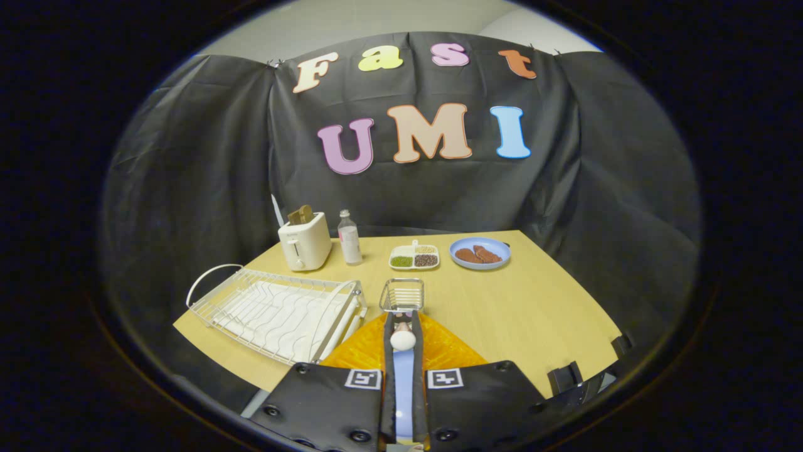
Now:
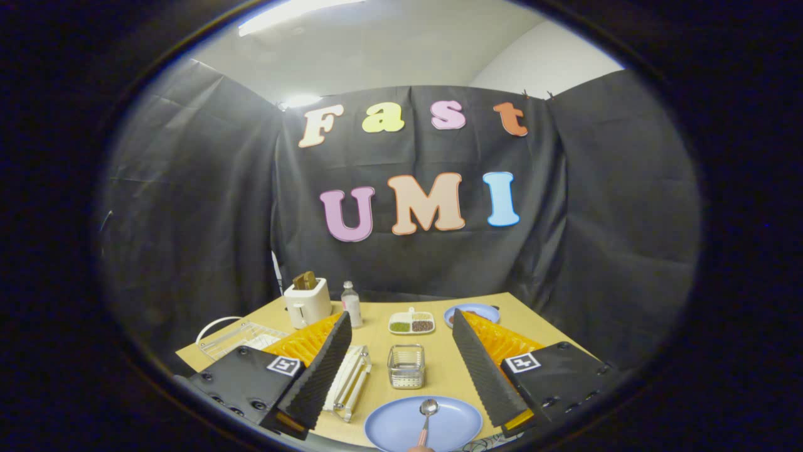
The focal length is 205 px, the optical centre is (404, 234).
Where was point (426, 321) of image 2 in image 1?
[431, 254]
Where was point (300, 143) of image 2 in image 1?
[294, 89]
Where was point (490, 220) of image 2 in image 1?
[499, 150]
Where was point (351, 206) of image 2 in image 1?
[350, 138]
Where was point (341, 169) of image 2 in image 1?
[338, 106]
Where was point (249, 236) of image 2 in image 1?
[247, 184]
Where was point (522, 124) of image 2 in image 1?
[530, 69]
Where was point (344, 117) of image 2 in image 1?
[338, 62]
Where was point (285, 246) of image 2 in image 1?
[283, 187]
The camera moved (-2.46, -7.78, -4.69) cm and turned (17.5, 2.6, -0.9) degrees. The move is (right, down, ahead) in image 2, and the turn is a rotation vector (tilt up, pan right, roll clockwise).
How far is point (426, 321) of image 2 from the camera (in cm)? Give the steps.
Same point in image 1: (431, 254)
Lens distortion: too large to triangulate
Depth ≈ 63.9 cm
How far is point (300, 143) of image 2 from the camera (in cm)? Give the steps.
Same point in image 1: (294, 89)
Lens distortion: too large to triangulate
Depth ≈ 100.7 cm
